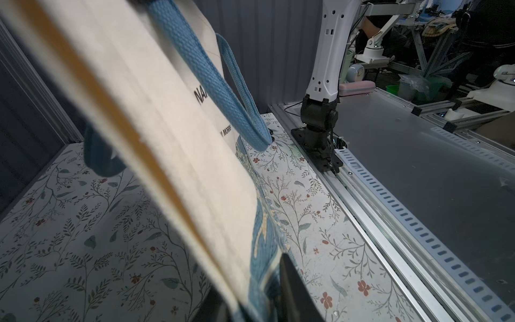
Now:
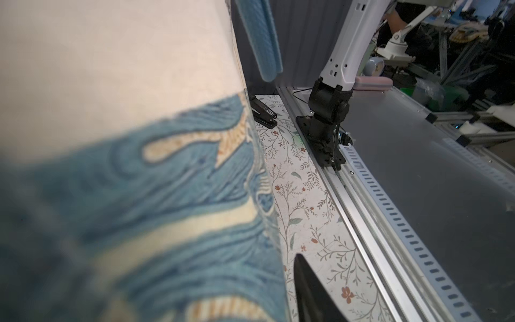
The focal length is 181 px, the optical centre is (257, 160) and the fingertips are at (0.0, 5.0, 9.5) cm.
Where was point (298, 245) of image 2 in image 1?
[310, 248]
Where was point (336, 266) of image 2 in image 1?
[349, 263]
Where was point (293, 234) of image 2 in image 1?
[304, 239]
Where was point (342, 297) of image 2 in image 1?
[359, 290]
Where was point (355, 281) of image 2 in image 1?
[369, 274]
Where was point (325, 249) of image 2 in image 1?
[336, 248]
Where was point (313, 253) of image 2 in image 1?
[326, 254]
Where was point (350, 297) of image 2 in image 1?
[367, 289]
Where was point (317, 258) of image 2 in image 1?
[331, 258]
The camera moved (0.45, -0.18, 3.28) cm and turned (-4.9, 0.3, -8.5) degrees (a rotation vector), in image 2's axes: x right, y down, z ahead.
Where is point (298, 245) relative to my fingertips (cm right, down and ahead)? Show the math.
Same point in image 1: (310, 248)
Lens distortion: small
With the camera's turn undone = (310, 248) rotated by (4.9, -0.3, 8.5) degrees = (295, 236)
Disparity in y = 236 - 245 = -9 px, too small to triangulate
Depth by eye ≈ 30.9 cm
Right of the camera ≈ 6.9 cm
Down from the camera ≈ 13.6 cm
Offset = (right, down, depth) - fingertips = (6.9, 13.6, 30.9) - (0.0, 5.0, 9.5) = (6.9, 8.6, 21.4) cm
Would the fingertips close on that exact spot? no
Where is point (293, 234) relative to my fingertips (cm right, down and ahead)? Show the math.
Same point in image 1: (304, 239)
Lens distortion: small
With the camera's turn undone = (304, 239) rotated by (4.9, -0.3, 8.5) degrees = (291, 227)
Disparity in y = 227 - 234 = -7 px, too small to triangulate
Depth by eye ≈ 32.1 cm
Right of the camera ≈ 6.3 cm
Down from the camera ≈ 12.4 cm
Offset = (right, down, depth) - fingertips = (6.3, 12.4, 32.1) - (0.0, 5.0, 9.5) = (6.3, 7.4, 22.6) cm
Would the fingertips close on that exact spot? no
